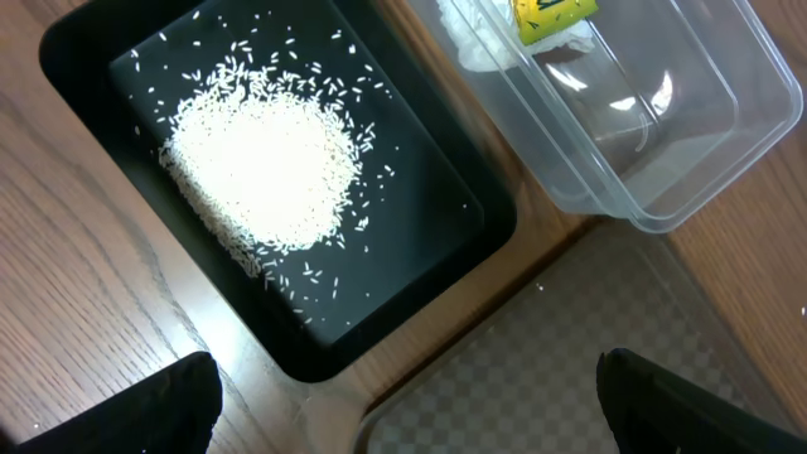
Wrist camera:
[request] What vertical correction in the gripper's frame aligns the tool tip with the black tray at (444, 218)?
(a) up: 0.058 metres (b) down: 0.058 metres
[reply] b
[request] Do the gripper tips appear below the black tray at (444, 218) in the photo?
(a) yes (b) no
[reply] a
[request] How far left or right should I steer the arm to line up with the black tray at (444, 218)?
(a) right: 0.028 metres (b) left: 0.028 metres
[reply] a
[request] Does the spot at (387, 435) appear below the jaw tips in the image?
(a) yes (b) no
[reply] a
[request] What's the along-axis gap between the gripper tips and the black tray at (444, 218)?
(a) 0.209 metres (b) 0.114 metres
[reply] a
